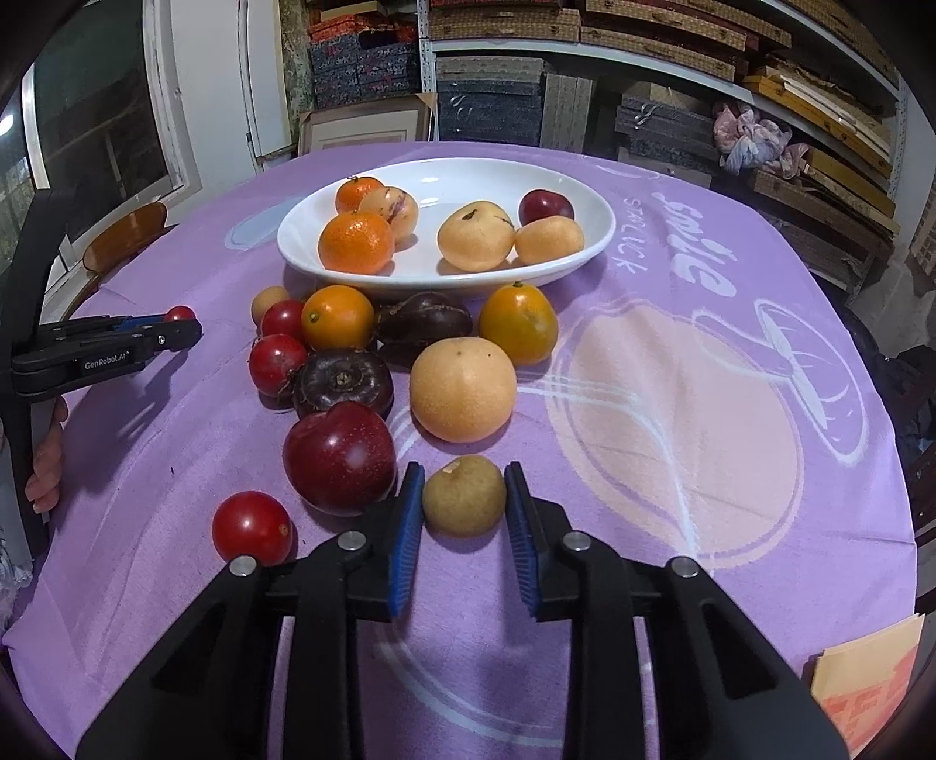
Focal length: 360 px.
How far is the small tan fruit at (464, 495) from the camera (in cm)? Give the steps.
True span ≈ 2.8 cm
Edge pixels: (464, 455), (464, 537)
Apparent span = 537 - 455 = 82 px
Depth = focal length * true span / apparent span = 360 * 2.8 / 82 = 12.3 cm
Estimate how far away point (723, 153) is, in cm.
74.4
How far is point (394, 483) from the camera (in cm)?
13.1
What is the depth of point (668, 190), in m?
0.410
